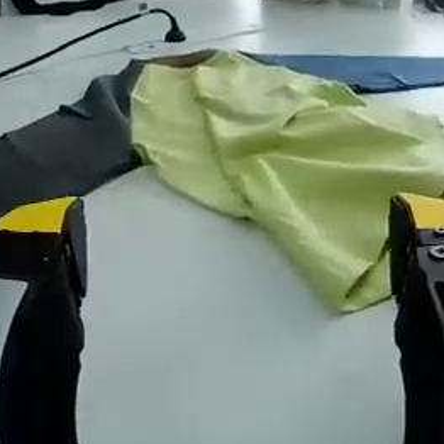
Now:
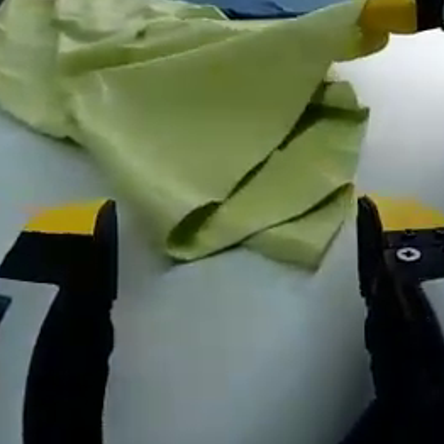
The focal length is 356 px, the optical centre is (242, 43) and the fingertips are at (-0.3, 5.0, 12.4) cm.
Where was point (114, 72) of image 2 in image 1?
[274, 156]
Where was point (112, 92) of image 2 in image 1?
[278, 176]
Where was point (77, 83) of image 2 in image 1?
[242, 166]
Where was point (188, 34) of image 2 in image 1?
[334, 120]
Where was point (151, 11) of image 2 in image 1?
[291, 90]
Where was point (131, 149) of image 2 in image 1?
[305, 228]
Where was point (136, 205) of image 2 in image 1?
[314, 273]
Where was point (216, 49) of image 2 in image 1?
[360, 134]
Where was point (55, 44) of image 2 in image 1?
[206, 124]
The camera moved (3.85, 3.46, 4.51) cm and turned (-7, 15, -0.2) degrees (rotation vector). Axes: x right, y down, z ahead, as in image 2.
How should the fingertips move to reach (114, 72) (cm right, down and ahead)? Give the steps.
Same point in image 1: (274, 156)
Lens distortion: too large to triangulate
Depth by eye ≈ 21.1 cm
Right of the camera ≈ -8.0 cm
Down from the camera ≈ 1.8 cm
Offset = (right, down, depth) − fingertips = (-8.0, 1.8, 21.1) − (-0.3, 5.0, 12.4) = (-7.7, -3.2, 8.7) cm
Is that point where the fingertips would close? no
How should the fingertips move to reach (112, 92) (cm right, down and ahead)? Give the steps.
Same point in image 1: (278, 176)
Lens distortion: too large to triangulate
Depth by eye ≈ 19.5 cm
Right of the camera ≈ -7.5 cm
Down from the camera ≈ 2.8 cm
Offset = (right, down, depth) − fingertips = (-7.5, 2.8, 19.5) − (-0.3, 5.0, 12.4) = (-7.2, -2.2, 7.1) cm
Is that point where the fingertips would close? no
